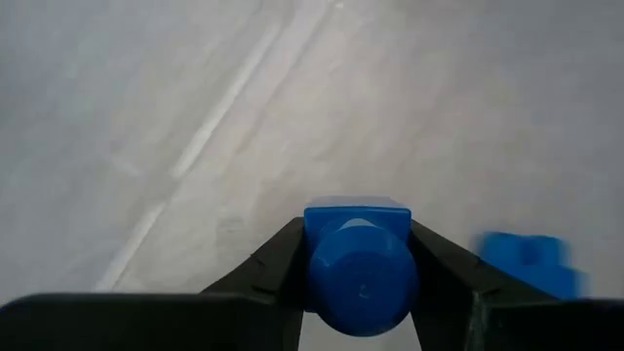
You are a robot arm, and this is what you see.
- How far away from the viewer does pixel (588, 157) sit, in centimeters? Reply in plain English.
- Pixel (588, 157) is at a depth of 25.8 cm.
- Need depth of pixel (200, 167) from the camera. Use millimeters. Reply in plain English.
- Pixel (200, 167) sits 216 mm from the camera.
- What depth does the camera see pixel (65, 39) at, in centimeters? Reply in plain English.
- The z-distance from the camera to pixel (65, 39) is 20.9 cm.
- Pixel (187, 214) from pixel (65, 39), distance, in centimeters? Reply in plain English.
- The segment joining pixel (187, 214) and pixel (65, 39) has a length of 14.3 cm.
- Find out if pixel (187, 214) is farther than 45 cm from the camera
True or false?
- false
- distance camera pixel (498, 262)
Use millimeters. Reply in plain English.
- From where the picture was taken, pixel (498, 262) is about 216 mm away.
